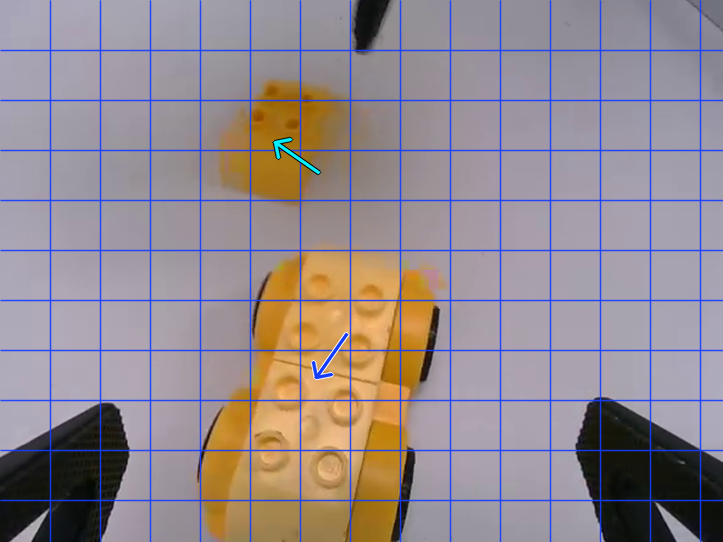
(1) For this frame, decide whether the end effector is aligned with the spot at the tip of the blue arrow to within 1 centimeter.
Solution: no
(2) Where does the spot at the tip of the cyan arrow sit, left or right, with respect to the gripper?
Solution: left
